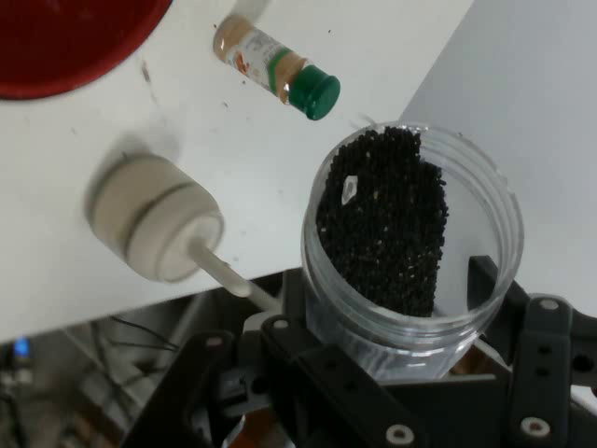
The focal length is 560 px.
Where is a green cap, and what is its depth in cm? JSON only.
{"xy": [313, 95], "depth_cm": 40.6}
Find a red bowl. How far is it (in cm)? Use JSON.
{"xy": [59, 44], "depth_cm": 28.1}
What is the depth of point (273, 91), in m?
0.429
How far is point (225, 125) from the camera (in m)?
0.522
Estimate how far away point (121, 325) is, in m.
1.625
